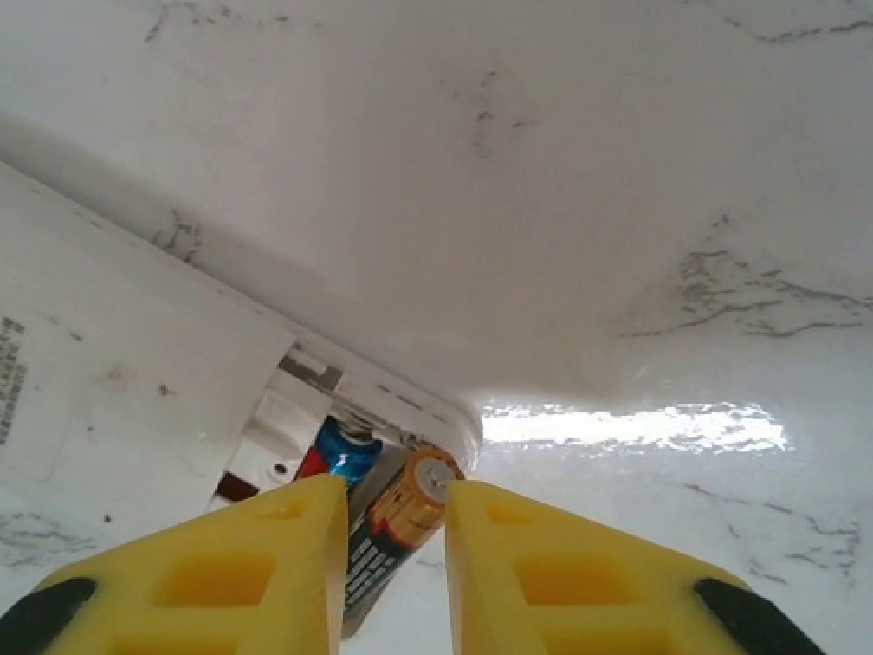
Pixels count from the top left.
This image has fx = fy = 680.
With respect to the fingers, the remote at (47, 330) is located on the left.
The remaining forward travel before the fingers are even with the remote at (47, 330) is 0.022 m.
